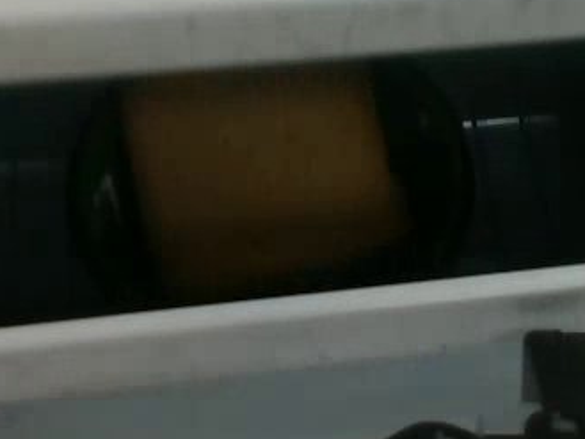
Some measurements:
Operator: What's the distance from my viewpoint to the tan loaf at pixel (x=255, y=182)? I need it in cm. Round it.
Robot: Approximately 42 centimetres.
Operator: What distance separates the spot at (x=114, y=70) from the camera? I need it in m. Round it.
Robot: Approximately 0.20 metres.
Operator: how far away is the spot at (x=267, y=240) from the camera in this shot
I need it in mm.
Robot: Approximately 412 millimetres.
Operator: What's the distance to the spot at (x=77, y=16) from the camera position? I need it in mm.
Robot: Approximately 190 millimetres.
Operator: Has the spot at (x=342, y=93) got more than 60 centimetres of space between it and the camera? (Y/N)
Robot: N.
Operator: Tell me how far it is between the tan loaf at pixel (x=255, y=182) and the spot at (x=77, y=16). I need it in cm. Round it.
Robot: Approximately 23 centimetres.
